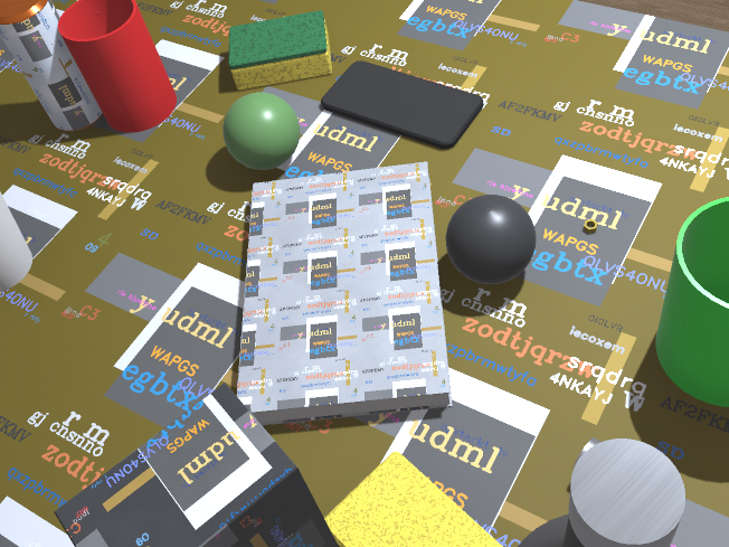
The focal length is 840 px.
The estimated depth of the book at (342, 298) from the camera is 0.631m.
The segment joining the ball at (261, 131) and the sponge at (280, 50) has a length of 0.136m.
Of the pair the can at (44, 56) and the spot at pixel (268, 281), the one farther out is the can at (44, 56).
